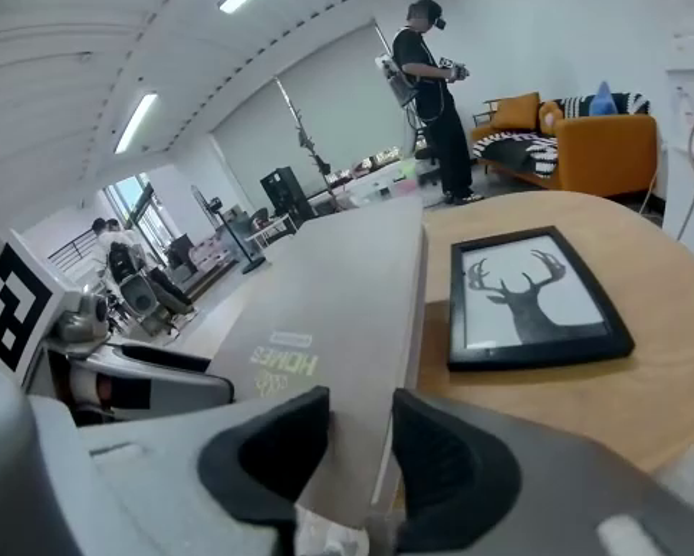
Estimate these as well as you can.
From the lens, the surface at (249, 160) is about 390.5 centimetres away.
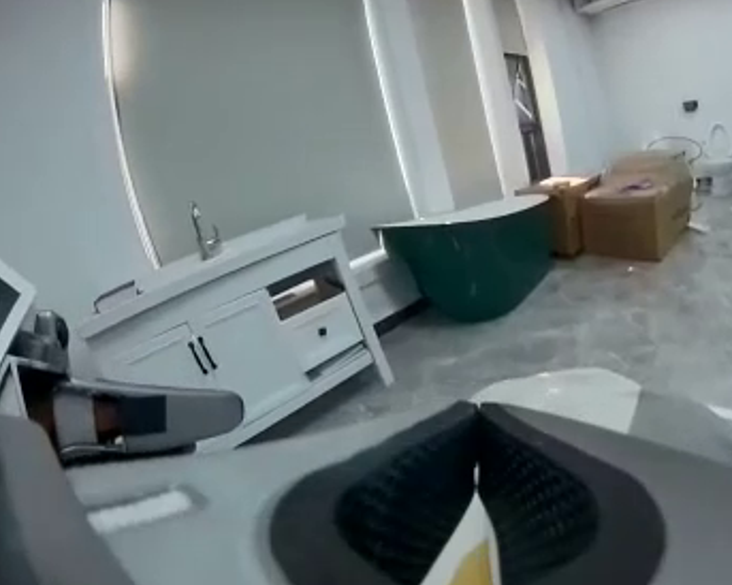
From the lens, the surface at (506, 50) is about 224.4 centimetres away.
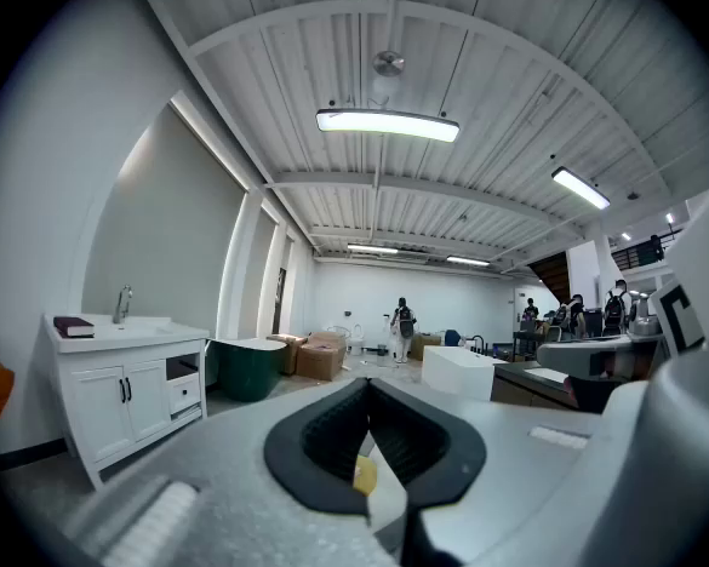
From the lens, the surface at (371, 250) is about 396.0 centimetres away.
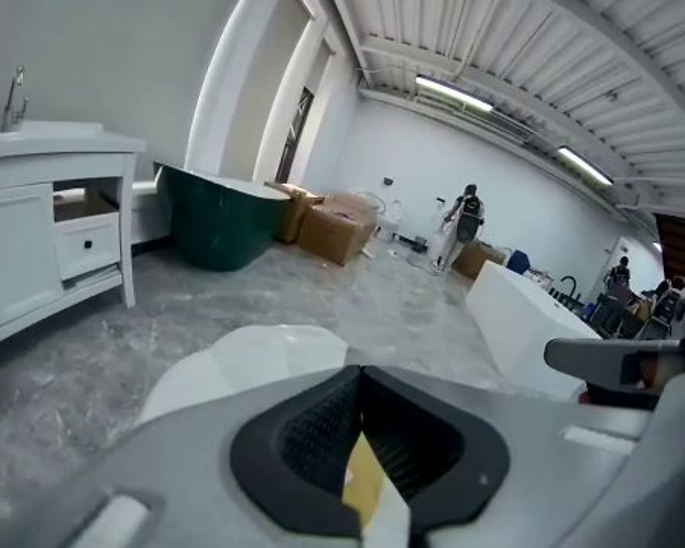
From the lens, the surface at (334, 155) is about 368.8 centimetres away.
